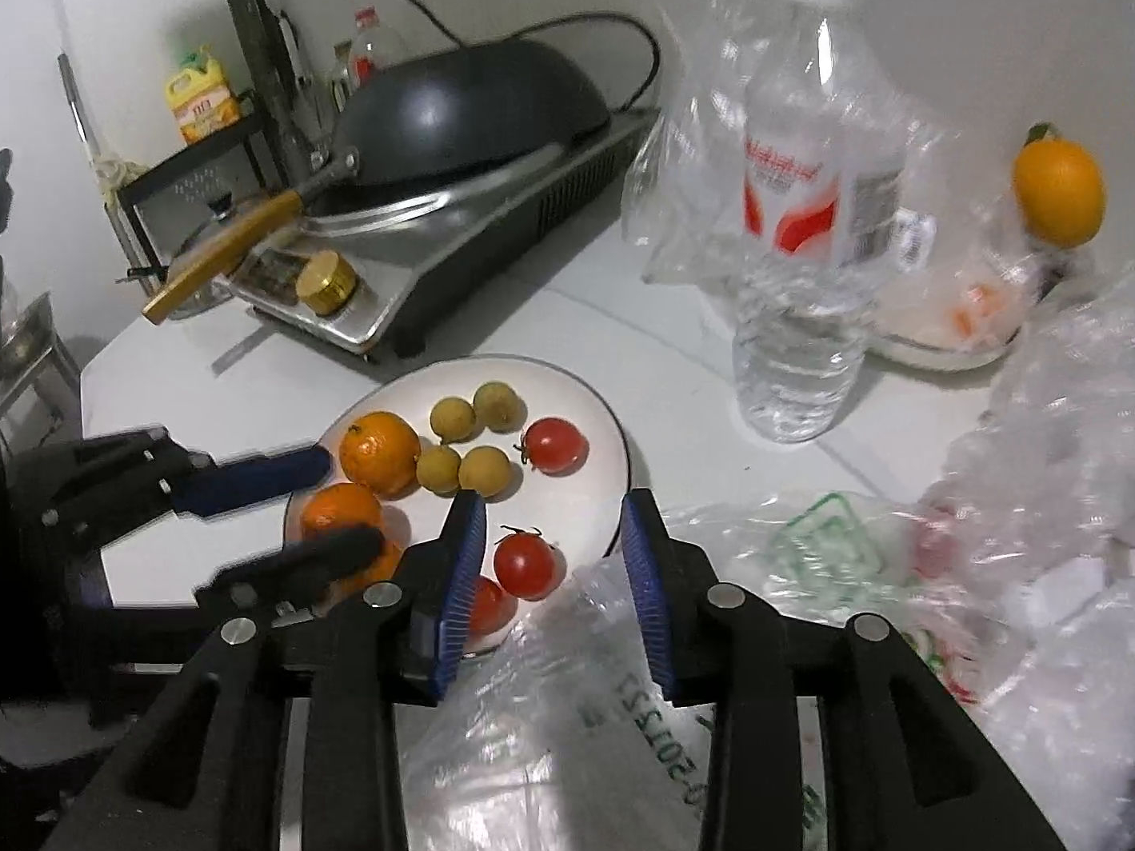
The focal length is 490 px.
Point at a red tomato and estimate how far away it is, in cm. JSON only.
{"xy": [552, 447], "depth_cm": 23.4}
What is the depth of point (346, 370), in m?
0.36
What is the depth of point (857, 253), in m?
0.16
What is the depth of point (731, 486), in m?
0.23
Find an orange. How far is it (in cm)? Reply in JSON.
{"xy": [379, 450], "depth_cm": 23.2}
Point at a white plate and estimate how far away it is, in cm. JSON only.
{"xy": [574, 508], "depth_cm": 22.7}
